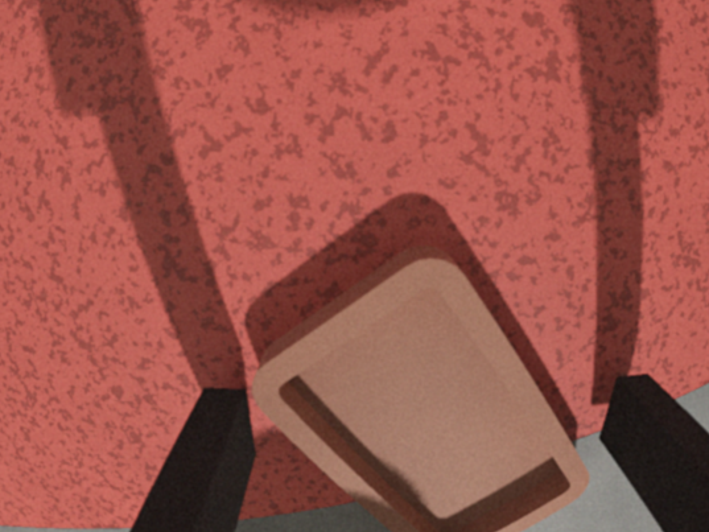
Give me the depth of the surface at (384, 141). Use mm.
about 106 millimeters
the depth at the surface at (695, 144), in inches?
about 4.1 inches
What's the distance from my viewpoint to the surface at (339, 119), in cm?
about 10.5 centimeters
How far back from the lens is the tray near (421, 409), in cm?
about 12.3 centimeters
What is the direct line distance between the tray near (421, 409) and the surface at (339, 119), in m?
about 0.081 meters
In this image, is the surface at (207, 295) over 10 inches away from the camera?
nope
